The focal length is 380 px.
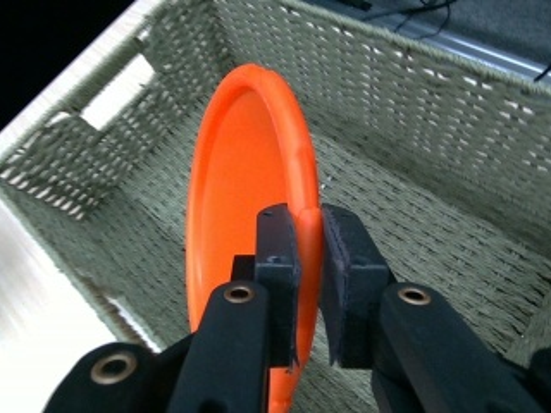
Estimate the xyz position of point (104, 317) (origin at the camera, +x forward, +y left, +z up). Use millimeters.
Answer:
(217, 101, -65)

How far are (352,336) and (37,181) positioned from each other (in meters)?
0.35

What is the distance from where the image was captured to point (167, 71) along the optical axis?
368 mm

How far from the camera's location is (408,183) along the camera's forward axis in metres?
0.33

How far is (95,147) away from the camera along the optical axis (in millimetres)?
354

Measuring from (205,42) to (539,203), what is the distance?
13.12 inches

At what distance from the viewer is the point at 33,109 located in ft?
1.66

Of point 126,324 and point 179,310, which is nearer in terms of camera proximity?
point 126,324

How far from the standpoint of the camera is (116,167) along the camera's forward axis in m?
0.39

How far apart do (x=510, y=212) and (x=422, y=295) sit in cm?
28.0

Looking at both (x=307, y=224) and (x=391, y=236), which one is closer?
(x=307, y=224)

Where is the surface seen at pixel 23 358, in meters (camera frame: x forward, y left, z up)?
(0.355, 0.245, -0.148)

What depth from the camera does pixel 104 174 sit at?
14.91 inches

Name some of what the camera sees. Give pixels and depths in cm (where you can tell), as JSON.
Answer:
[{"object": "orange plate", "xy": [247, 198]}, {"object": "woven basket", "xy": [453, 136], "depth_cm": 28.8}]

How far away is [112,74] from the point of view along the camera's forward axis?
1.072 ft

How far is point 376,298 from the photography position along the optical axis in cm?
7.4

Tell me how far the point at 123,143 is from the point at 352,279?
0.36 metres

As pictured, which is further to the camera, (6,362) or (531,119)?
(6,362)
